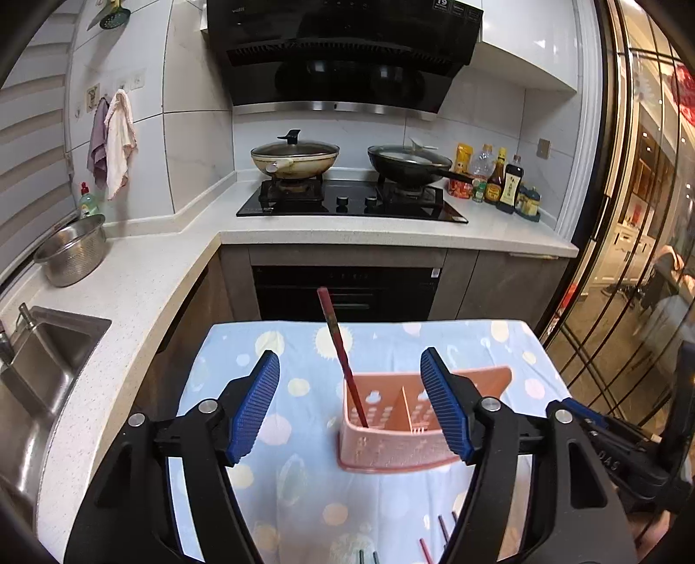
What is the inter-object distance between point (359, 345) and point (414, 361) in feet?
0.33

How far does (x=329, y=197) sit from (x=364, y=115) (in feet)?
1.55

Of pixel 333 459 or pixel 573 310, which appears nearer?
pixel 333 459

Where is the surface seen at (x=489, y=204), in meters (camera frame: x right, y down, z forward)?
(0.666, -0.366, 1.097)

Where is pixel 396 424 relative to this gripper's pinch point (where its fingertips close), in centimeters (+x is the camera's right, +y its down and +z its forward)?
(5.4, 12.6, 13.5)

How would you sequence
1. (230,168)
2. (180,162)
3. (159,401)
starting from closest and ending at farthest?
(159,401)
(180,162)
(230,168)

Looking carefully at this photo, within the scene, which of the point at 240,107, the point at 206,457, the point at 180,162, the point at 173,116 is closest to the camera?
the point at 206,457

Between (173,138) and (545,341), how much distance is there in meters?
1.70

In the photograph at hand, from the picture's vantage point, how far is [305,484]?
255 millimetres

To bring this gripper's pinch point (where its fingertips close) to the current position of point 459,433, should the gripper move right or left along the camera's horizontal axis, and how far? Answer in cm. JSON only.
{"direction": "right", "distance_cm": 3.5}

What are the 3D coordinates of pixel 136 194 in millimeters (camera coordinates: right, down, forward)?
(-633, -262, 581)

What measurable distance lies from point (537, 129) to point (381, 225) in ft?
3.42

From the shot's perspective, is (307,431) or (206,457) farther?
(307,431)

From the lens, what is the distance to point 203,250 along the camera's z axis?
58.4cm

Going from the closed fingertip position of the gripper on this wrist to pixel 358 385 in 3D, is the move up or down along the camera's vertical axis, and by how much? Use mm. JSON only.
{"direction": "down", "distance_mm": 67}

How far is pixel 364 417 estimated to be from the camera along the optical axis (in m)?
0.25

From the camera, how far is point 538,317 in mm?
1030

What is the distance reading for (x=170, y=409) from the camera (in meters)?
0.40

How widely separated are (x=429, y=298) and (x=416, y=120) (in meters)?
0.82

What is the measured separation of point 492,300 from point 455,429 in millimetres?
997

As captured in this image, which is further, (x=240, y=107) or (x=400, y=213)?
(x=240, y=107)

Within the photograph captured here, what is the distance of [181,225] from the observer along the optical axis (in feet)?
2.19

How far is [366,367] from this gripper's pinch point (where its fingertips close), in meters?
0.30

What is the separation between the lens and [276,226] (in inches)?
28.01

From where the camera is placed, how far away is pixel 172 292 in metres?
0.45

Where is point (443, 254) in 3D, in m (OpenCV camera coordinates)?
(0.296, -0.083, 0.790)

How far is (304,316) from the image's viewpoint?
35.39 inches
